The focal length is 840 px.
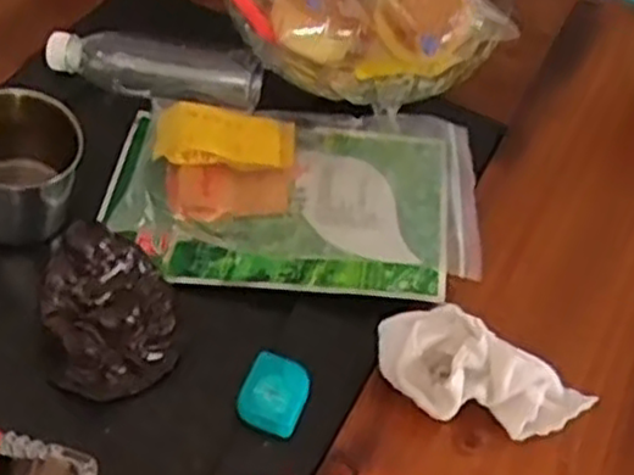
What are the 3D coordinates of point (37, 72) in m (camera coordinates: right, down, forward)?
(-0.238, -0.141, 0.711)

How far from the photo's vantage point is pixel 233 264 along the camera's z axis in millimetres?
612

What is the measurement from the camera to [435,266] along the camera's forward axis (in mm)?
599

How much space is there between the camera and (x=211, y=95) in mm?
700

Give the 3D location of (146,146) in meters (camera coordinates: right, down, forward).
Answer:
(-0.134, -0.071, 0.659)

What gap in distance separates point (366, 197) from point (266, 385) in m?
0.17

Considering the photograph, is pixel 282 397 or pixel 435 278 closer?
pixel 282 397

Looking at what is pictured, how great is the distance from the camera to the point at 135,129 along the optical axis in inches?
28.07

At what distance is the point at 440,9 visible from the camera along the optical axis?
2.112ft

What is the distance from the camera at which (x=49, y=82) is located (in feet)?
2.33

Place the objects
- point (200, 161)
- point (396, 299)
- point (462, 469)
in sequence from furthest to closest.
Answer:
point (200, 161)
point (396, 299)
point (462, 469)

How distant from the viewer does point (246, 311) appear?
1.950 feet

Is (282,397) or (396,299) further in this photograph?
(396,299)

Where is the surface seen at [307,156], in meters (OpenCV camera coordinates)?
(-0.007, -0.066, 0.682)

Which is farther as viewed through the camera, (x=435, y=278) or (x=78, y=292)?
(x=435, y=278)

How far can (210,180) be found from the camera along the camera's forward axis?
645mm

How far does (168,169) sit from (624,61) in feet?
1.43

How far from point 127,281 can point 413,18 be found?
28.9 cm

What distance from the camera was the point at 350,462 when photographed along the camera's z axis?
528 mm

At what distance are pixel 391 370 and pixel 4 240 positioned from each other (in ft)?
0.99

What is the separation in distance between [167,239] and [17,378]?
0.472 feet

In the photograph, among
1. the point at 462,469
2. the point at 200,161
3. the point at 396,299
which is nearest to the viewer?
the point at 462,469

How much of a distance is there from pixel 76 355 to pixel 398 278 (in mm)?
227
